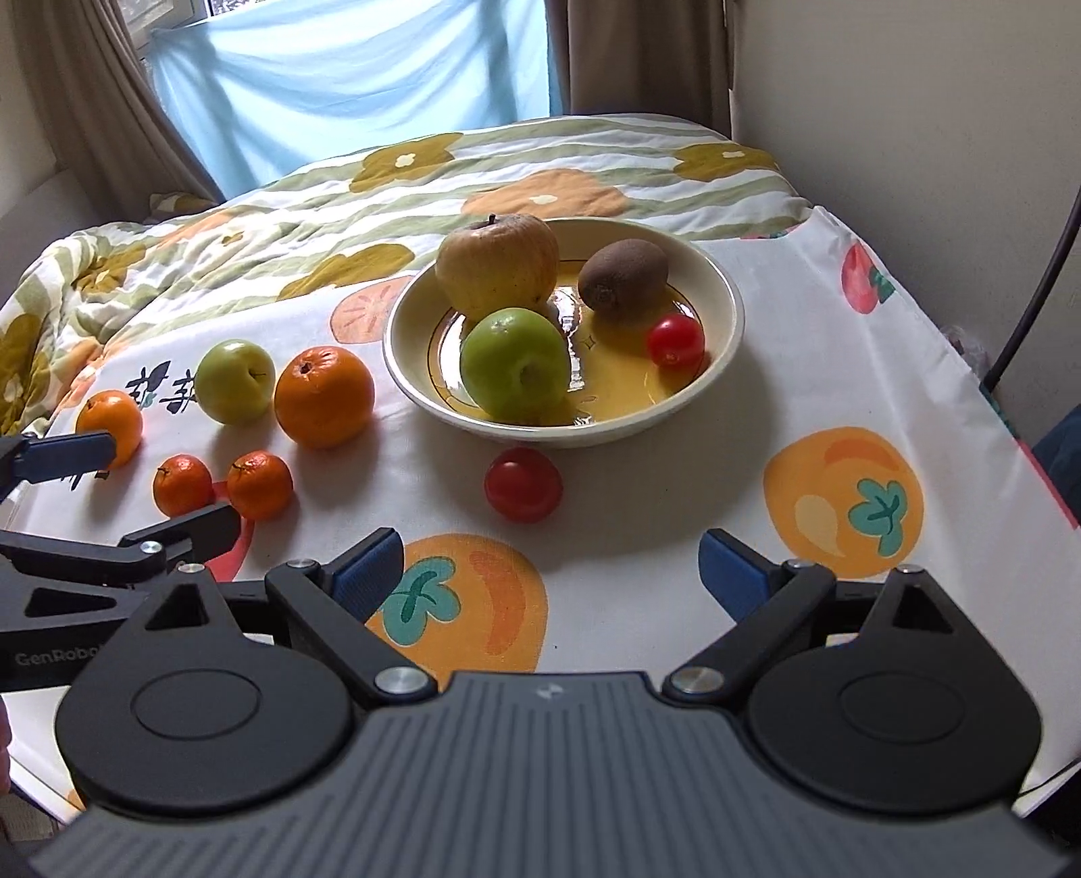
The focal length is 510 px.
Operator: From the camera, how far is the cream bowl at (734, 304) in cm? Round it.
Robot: 25 cm
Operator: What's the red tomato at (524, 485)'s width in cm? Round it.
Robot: 3 cm
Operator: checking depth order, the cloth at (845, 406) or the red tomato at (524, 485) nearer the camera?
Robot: the red tomato
